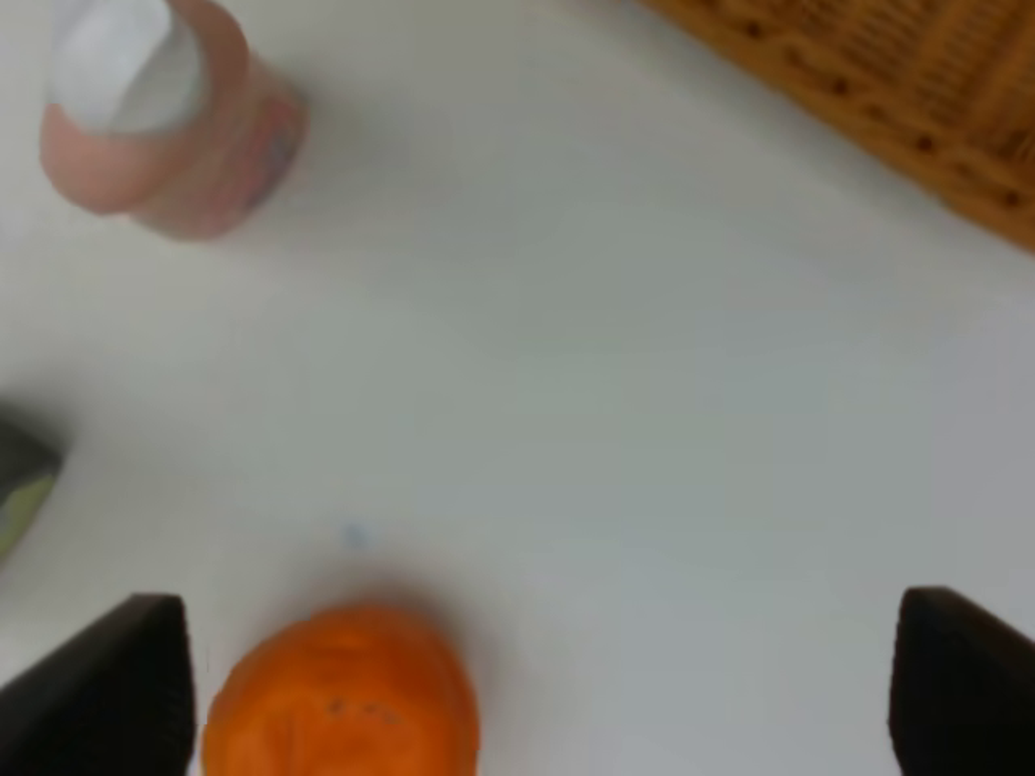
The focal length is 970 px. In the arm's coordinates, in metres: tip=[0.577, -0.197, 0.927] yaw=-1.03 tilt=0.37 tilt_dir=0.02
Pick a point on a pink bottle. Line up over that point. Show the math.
Pink bottle: pixel (164, 122)
Going straight down, the gripper lands at: (413, 452)
Offset right in the image ≈ -0.056 m
Offset up in the image ≈ 0.079 m
Image right, in the arm's axes = (cos(yaw), sin(yaw)) = (cos(-1.03), sin(-1.03)) = (0.515, -0.857)
Image up, in the arm's axes = (-sin(yaw), cos(yaw)) = (0.857, 0.515)
Move = offset right × image right + offset up × image up = -0.056 × (0.515, -0.857) + 0.079 × (0.857, 0.515) = (0.039, 0.089) m
New position = tip + move = (0.577, -0.197) + (0.039, 0.089) = (0.616, -0.108) m
Length of the move = √(0.039² + 0.089²) = 0.097 m
Lined up before moving (within 0.02 m)? 0.097 ≥ 0.02, so no
